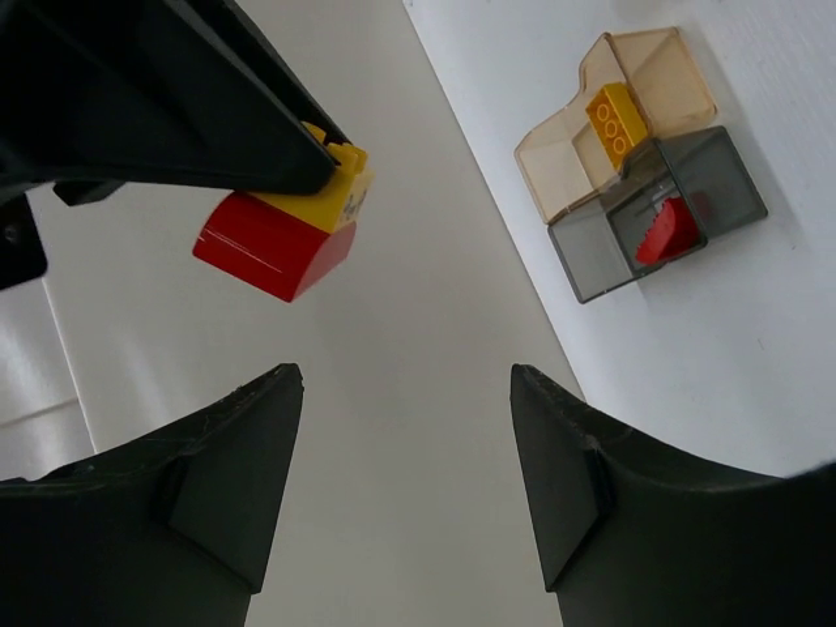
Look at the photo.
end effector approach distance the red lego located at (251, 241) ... 1.0 inches
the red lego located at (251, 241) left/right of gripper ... left
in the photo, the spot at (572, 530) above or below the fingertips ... below
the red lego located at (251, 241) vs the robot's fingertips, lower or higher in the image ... higher
